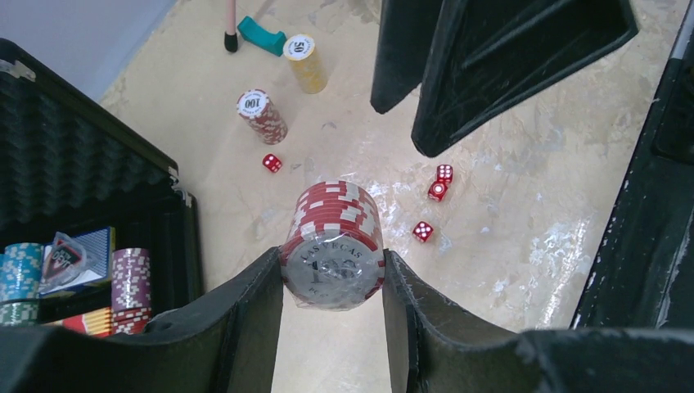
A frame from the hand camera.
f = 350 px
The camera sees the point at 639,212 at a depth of 0.359m.
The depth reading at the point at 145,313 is 0.381m.
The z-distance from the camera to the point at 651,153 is 0.377m.
